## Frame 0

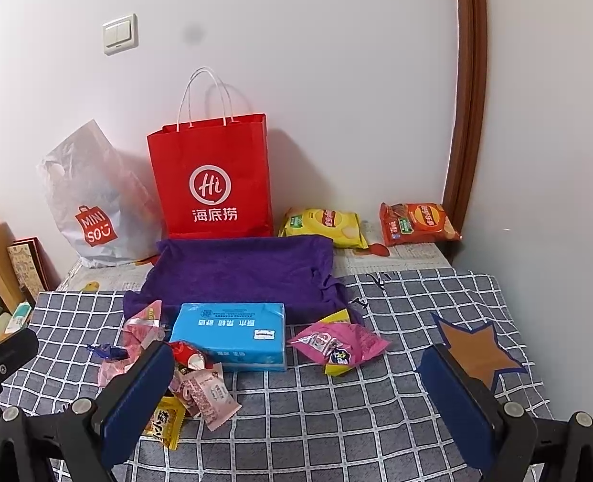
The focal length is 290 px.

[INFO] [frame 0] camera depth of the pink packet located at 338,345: 358 millimetres
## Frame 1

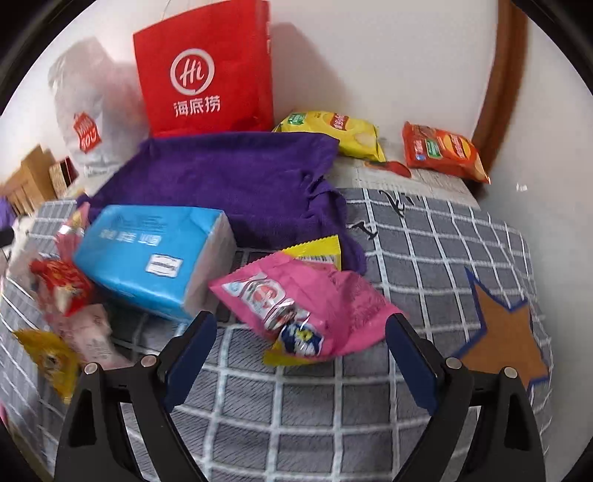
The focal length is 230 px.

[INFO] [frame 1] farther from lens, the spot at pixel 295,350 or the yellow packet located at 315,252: the yellow packet located at 315,252
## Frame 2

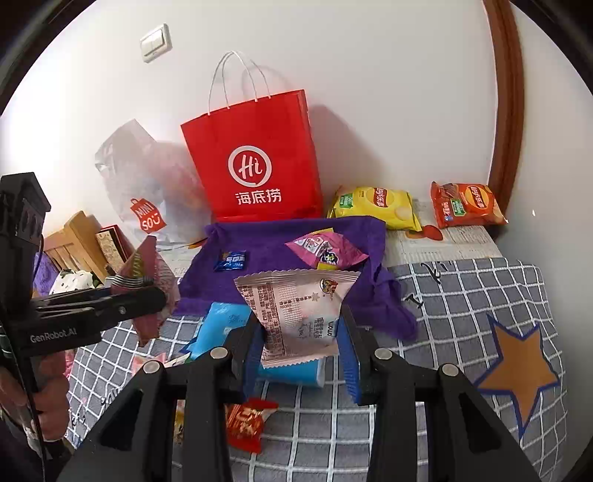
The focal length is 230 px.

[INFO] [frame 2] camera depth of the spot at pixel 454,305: 283 millimetres
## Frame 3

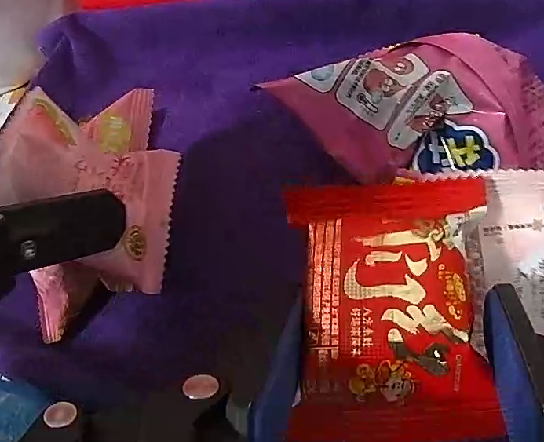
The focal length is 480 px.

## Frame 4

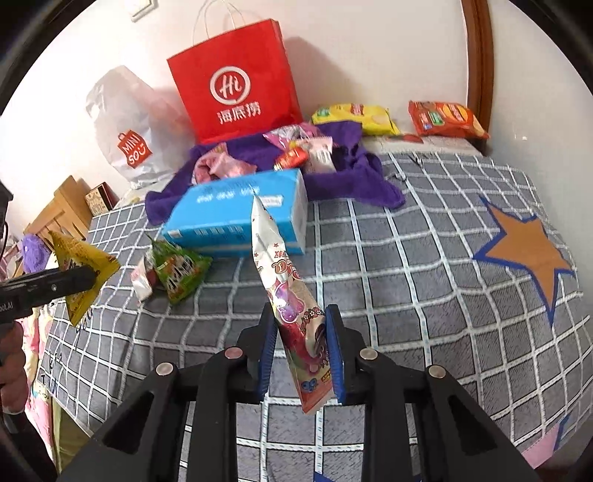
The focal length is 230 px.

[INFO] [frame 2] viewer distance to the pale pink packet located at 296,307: 104 millimetres
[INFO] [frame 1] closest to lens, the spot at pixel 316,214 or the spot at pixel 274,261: the spot at pixel 274,261
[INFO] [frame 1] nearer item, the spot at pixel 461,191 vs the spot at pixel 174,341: the spot at pixel 174,341
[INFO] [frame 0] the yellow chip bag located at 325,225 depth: 647 millimetres
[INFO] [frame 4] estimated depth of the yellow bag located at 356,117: 399 millimetres
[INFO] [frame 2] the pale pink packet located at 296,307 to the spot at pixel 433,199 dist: 487 millimetres
